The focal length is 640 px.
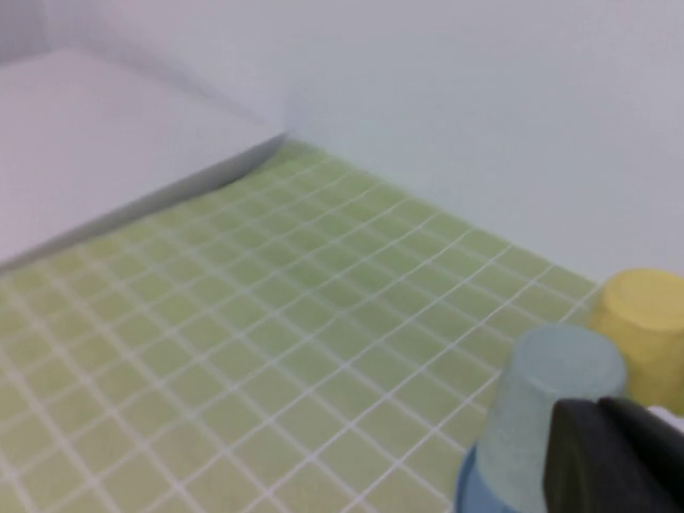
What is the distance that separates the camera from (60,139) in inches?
32.19

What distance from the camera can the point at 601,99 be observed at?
512mm

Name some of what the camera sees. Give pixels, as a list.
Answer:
- cup [534, 410]

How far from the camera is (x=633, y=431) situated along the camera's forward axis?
100mm

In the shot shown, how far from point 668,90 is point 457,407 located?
277 mm

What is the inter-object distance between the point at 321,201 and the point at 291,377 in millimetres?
257

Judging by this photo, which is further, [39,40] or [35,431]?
[39,40]

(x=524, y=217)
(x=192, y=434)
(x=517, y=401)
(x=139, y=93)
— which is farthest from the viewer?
(x=139, y=93)

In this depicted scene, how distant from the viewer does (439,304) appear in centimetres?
55.0

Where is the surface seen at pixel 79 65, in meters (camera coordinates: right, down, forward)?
(-0.394, -0.310, 1.014)

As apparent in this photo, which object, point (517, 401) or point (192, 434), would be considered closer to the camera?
point (517, 401)

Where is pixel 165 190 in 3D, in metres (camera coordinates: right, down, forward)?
(-0.185, -0.082, 0.715)

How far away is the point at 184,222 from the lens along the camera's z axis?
67.2 cm

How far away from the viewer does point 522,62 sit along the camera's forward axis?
54.5cm

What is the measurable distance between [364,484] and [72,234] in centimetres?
41.1

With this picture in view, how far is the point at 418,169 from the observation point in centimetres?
68.4

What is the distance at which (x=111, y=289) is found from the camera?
23.18 inches
